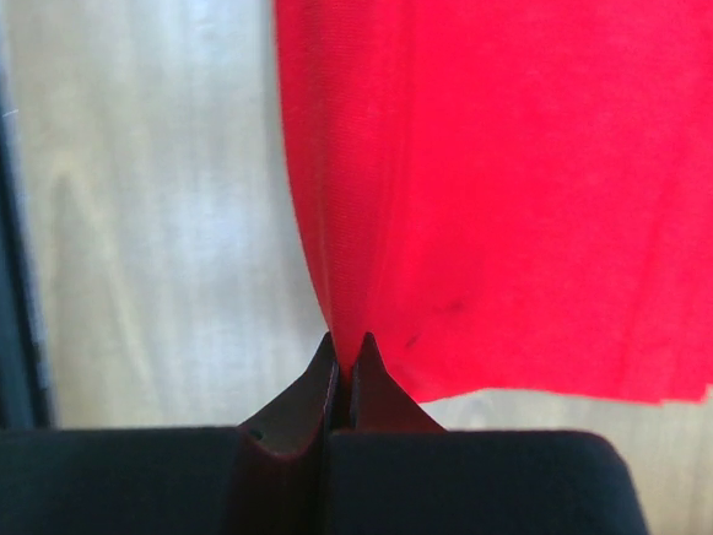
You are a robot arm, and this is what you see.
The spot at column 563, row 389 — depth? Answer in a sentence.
The range from the camera to the spot at column 563, row 389 is 21.6 cm.
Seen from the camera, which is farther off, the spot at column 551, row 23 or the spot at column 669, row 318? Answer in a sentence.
Comparing how far the spot at column 551, row 23 and the spot at column 669, row 318 are from the camera, the farther is the spot at column 669, row 318.
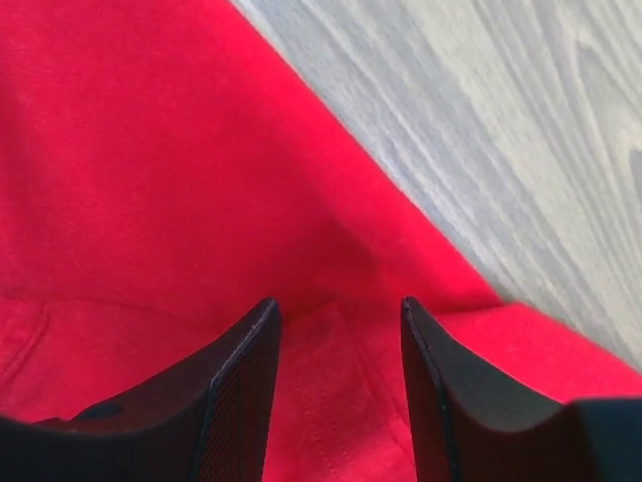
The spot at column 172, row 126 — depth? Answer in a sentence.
The range from the camera to the spot at column 172, row 126 is 14.1 cm.
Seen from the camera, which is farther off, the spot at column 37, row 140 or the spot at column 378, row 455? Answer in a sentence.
Comparing how far the spot at column 37, row 140 and the spot at column 378, row 455 are from the camera, the farther is the spot at column 378, row 455.
